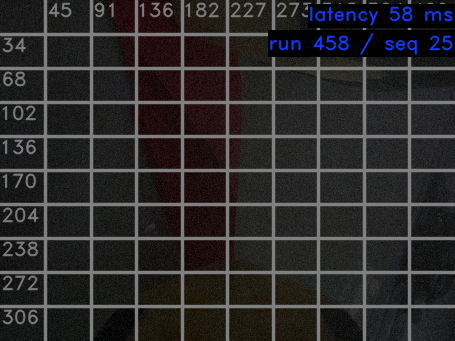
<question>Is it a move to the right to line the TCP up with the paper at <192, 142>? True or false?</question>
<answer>false</answer>
